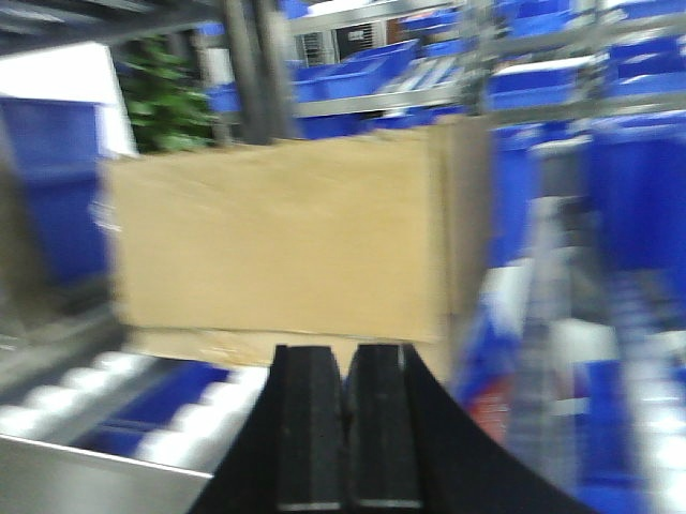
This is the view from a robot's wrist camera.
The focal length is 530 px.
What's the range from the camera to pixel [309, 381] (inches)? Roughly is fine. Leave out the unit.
4

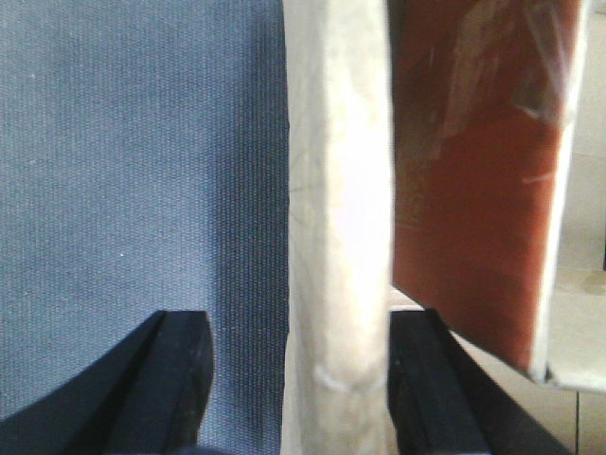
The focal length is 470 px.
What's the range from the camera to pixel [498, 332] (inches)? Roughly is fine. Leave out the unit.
4

